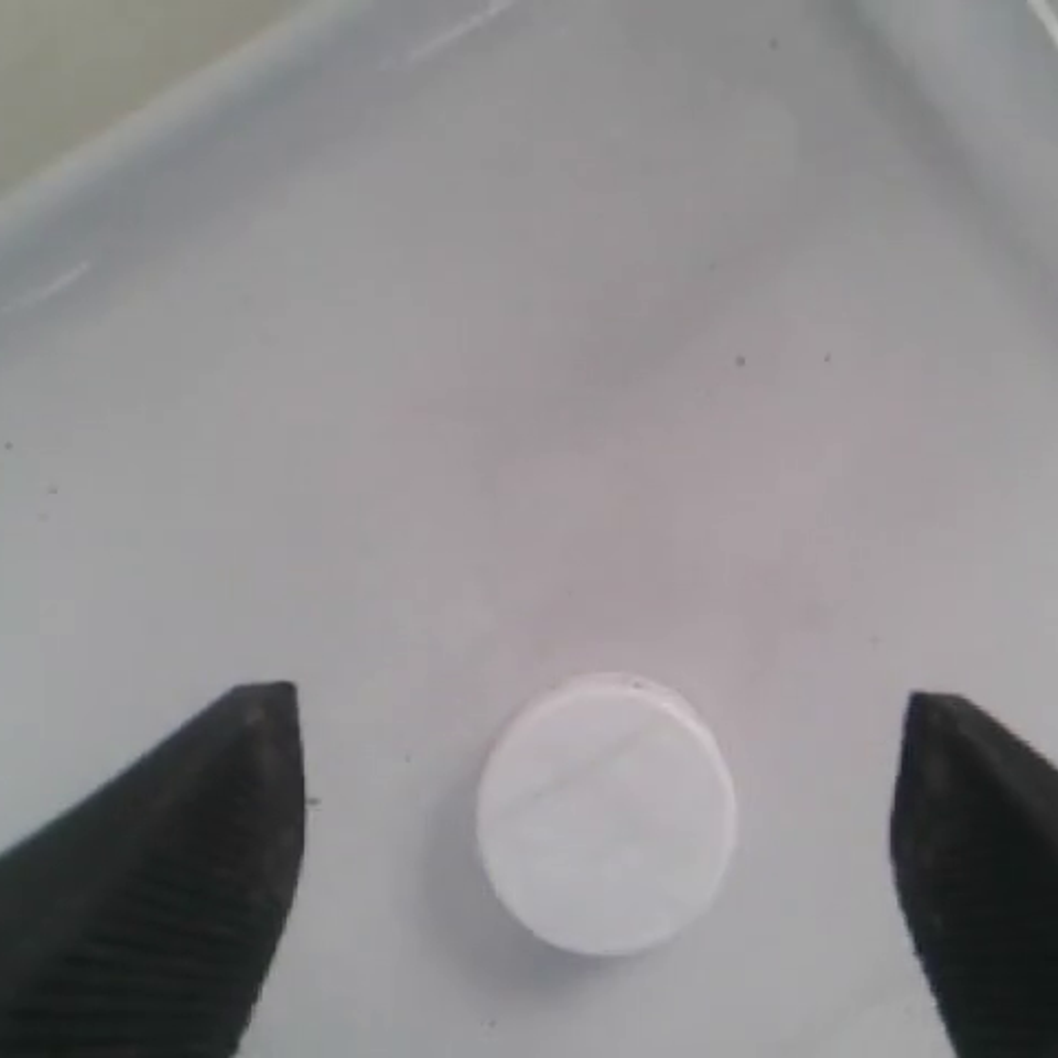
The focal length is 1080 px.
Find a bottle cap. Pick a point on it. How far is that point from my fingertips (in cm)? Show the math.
Where the fingertips would meet: pixel (614, 769), depth ≈ 12.0 cm
Bottle cap: pixel (607, 812), depth ≈ 16.1 cm
Ahead = object depth - fingertip depth = 16.1 - 12.0 = 4.1 cm
Right of the fingertips ≈ -0.1 cm
Down from the fingertips ≈ 1.7 cm
Distance = √(ahead² + right² + down²) = √(4.1² + (-0.1)² + 1.7²) = 4.4 cm
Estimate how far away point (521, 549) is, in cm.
17.2
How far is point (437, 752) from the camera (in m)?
0.171
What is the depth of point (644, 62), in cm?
17.5
